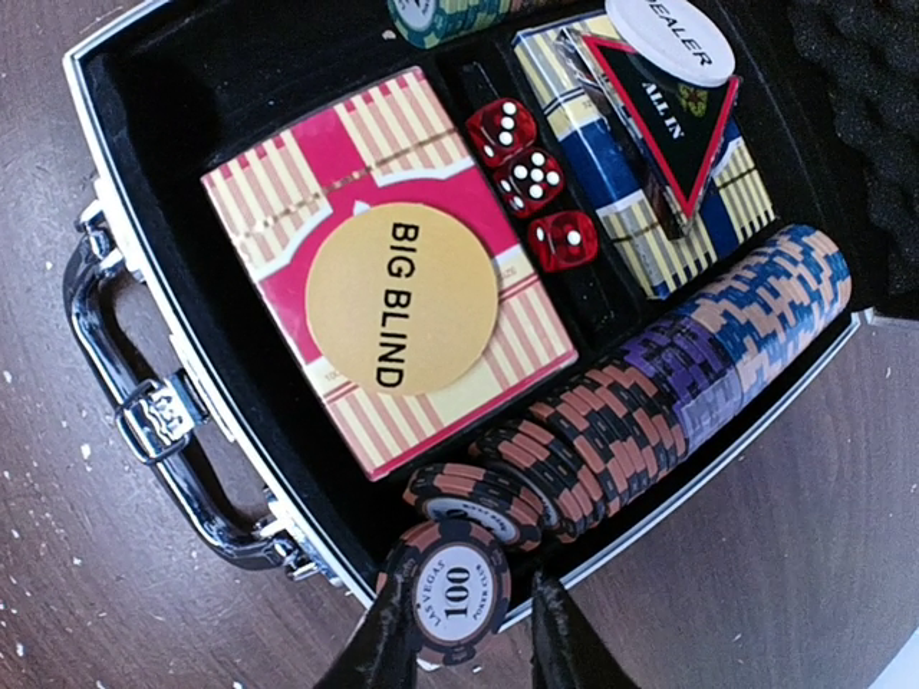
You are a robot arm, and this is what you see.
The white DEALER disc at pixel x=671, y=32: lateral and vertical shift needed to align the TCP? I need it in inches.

2.4 inches to the right and 5.0 inches up, roughly.

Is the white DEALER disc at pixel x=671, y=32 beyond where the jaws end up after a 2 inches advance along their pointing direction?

yes

